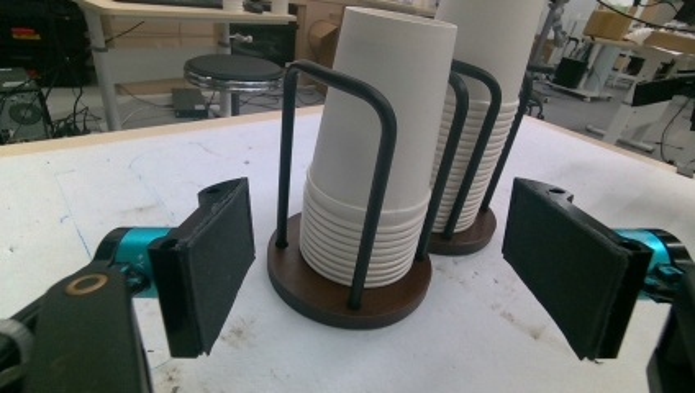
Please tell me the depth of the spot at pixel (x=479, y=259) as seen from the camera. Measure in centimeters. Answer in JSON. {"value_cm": 26.7}
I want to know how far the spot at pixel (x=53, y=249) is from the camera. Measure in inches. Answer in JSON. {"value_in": 8.5}
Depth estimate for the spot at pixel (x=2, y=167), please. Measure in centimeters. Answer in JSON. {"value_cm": 27.8}
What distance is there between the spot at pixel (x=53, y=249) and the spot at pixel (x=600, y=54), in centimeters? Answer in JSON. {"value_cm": 456.7}
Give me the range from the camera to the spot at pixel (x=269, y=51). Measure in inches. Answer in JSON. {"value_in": 107.0}
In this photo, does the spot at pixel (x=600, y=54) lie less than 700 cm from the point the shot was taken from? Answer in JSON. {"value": true}
